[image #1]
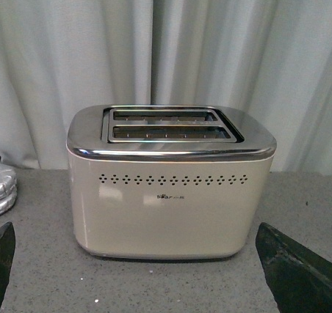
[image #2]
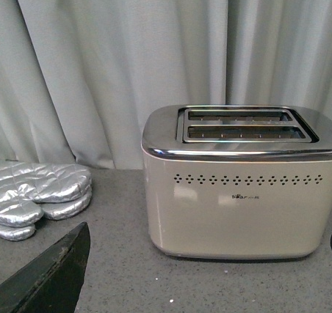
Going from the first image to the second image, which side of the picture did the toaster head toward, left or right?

right

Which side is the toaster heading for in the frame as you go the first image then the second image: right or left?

right

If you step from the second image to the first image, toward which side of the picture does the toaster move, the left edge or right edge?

left edge

